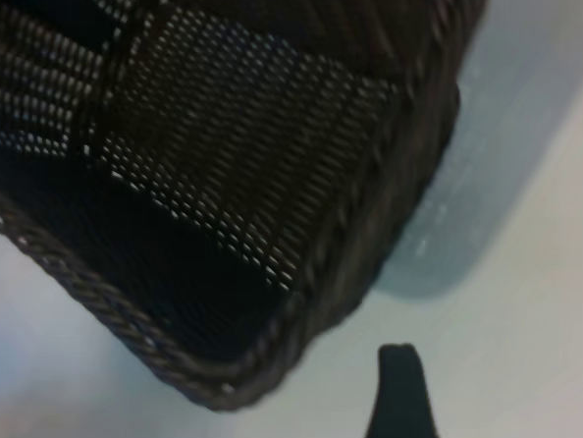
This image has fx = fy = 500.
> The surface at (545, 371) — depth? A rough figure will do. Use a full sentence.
The scene depth at the surface at (545, 371) is 288 mm.
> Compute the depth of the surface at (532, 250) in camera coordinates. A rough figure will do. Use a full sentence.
The scene depth at the surface at (532, 250) is 314 mm.
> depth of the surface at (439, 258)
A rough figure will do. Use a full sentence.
Measured from the camera, the surface at (439, 258) is 338 mm away.
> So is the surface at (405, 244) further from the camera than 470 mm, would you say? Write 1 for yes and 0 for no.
0
